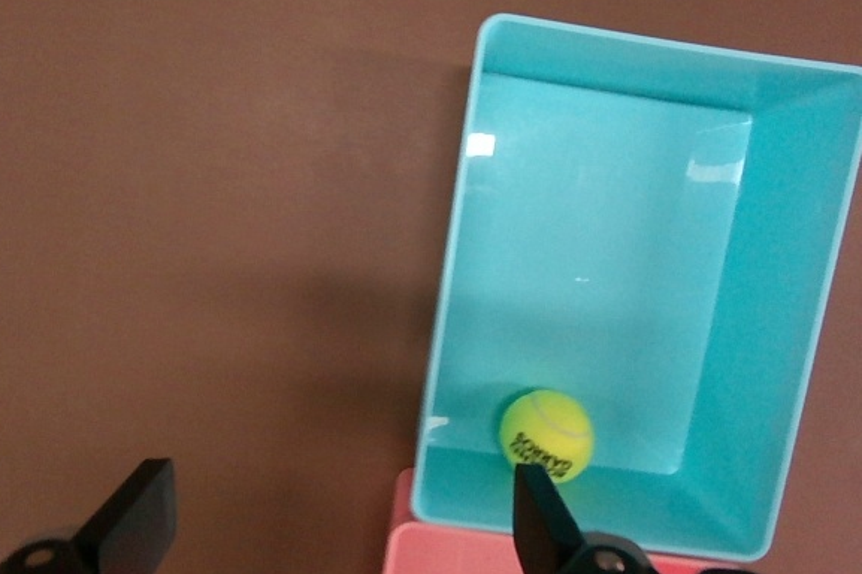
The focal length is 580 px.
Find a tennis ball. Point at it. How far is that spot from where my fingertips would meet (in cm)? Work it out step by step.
Where the fingertips would meet: pixel (349, 477), depth ≈ 16.4 cm
Tennis ball: pixel (544, 428), depth ≈ 42.4 cm
Ahead = object depth − fingertip depth = 42.4 − 16.4 = 26.0 cm
Right of the fingertips ≈ 12.6 cm
Down from the fingertips ≈ 5.9 cm
Distance = √(ahead² + right² + down²) = √(26.0² + 12.6² + 5.9²) = 29.5 cm
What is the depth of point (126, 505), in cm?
12.4
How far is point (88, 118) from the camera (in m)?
0.436
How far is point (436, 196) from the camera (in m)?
0.446
